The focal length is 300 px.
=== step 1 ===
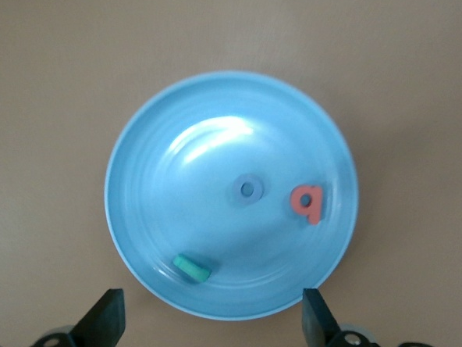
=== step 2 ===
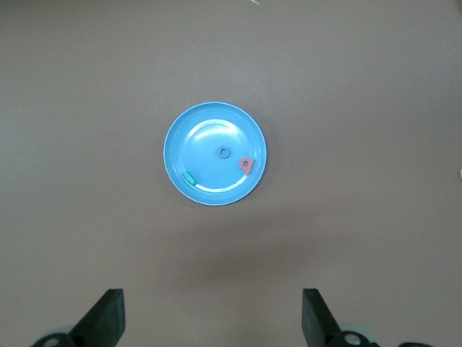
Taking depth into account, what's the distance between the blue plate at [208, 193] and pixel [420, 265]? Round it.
Somewhere around 46 cm.
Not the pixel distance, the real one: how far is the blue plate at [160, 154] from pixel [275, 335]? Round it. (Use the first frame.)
The distance is about 19 cm.
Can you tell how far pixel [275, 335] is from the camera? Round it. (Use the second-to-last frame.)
That's 27 cm.
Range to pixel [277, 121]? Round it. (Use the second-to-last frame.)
Pixel [277, 121] sits about 24 cm away.
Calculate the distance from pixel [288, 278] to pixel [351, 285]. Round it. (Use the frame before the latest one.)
About 6 cm, straight-line.
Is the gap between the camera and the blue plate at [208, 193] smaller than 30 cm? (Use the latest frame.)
no
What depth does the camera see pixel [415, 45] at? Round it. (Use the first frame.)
Roughly 24 cm from the viewpoint.
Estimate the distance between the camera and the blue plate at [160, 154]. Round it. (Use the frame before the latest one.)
Depth: 25 cm.
